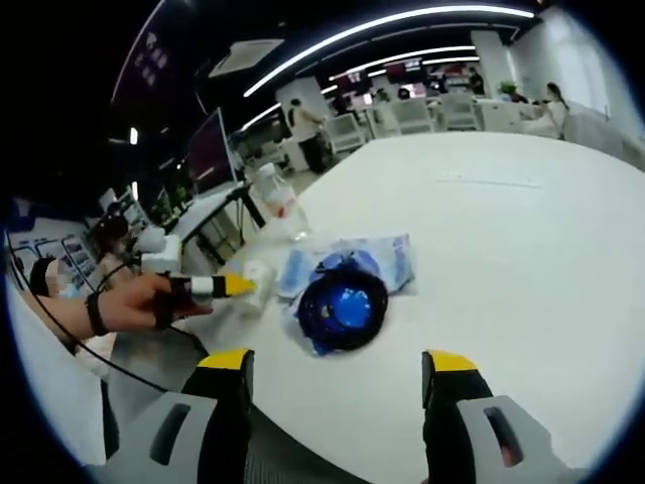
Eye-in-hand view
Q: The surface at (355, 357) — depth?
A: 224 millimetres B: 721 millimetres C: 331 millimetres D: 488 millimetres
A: A
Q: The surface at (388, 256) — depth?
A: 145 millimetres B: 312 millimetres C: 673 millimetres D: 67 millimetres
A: B
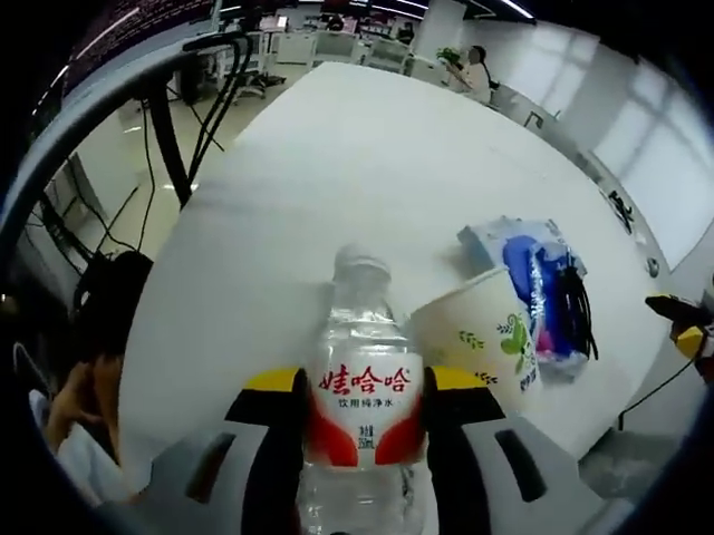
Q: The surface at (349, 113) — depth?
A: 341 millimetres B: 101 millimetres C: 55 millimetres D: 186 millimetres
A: A
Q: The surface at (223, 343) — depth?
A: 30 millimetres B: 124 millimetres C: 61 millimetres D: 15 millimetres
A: B
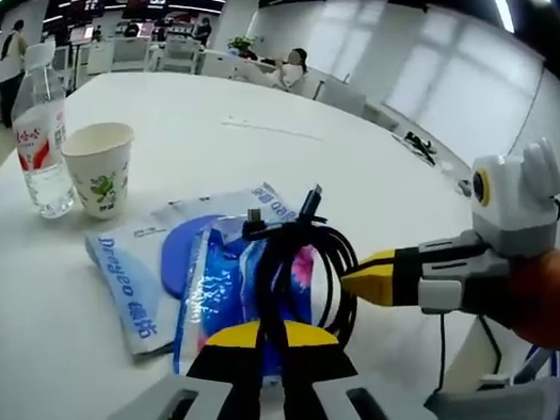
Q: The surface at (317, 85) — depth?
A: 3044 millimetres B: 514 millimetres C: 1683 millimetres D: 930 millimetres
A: A
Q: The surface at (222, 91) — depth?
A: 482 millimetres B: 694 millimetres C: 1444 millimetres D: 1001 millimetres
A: B
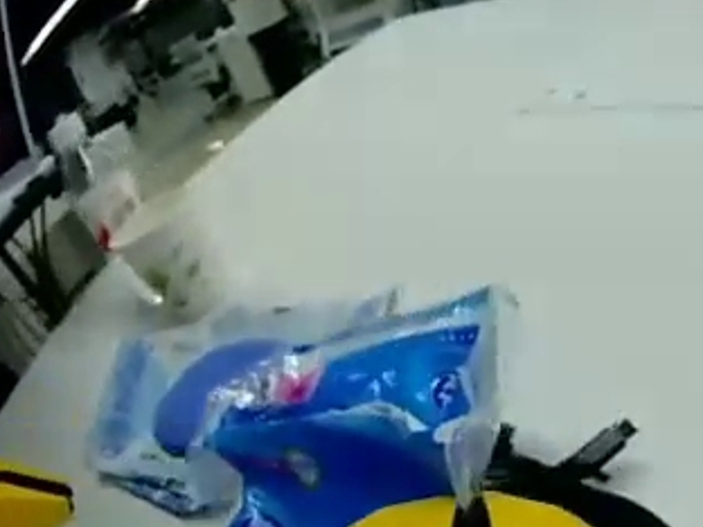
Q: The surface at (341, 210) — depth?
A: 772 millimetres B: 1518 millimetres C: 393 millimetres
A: C
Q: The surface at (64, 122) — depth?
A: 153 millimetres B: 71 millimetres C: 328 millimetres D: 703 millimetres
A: C
